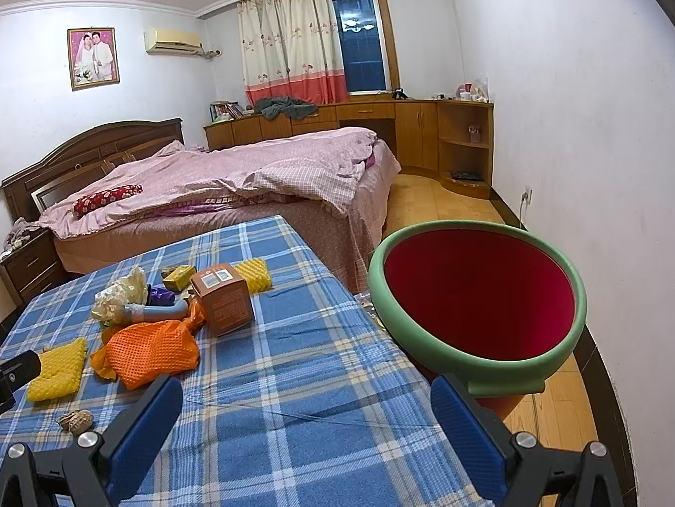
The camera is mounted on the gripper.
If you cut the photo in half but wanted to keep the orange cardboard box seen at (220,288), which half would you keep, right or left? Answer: Left
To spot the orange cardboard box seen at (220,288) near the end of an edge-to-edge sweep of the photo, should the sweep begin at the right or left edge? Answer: Right
